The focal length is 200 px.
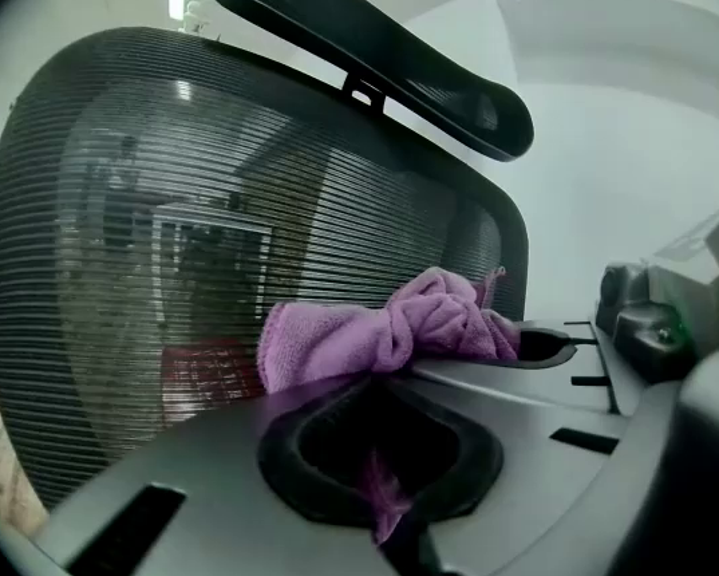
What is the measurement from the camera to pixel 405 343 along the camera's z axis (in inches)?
4.26

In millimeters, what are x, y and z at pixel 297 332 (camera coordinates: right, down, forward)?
(-31, 23, 99)

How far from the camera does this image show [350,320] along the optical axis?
10.8 centimetres

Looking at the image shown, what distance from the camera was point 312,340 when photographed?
0.332ft

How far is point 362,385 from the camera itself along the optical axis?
9.6cm

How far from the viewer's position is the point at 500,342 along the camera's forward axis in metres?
0.113

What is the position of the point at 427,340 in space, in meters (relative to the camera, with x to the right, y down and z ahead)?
(0.040, 0.032, 0.113)

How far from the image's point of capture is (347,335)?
105mm

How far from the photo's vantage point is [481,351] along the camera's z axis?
109 mm

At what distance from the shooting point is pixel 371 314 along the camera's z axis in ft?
0.366

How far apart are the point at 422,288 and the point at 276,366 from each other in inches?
3.86

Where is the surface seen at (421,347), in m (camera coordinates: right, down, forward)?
(0.036, 0.036, 0.114)

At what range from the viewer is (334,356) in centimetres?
10.3
